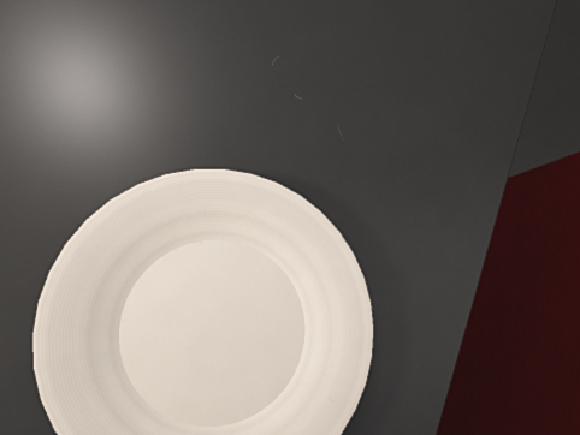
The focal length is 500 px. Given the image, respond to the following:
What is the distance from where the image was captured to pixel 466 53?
0.45 meters

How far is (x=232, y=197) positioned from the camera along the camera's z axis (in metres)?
0.36

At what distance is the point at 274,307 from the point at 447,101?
23.5cm

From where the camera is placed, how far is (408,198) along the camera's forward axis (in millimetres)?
412

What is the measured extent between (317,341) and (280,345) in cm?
2.7

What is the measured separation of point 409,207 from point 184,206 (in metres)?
0.18

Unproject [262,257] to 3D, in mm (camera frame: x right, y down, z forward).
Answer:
(-20, 30, 366)

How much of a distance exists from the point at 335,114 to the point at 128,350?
0.23m

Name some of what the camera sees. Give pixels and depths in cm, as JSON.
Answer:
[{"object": "plate", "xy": [203, 338], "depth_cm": 34.5}]

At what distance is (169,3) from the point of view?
15.18 inches

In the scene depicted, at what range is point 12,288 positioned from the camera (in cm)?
32.4

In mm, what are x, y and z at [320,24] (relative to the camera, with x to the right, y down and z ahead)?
(25, -157, 418)

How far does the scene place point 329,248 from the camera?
36.9cm

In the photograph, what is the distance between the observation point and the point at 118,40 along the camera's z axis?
37.0cm

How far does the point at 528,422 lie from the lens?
2.314ft
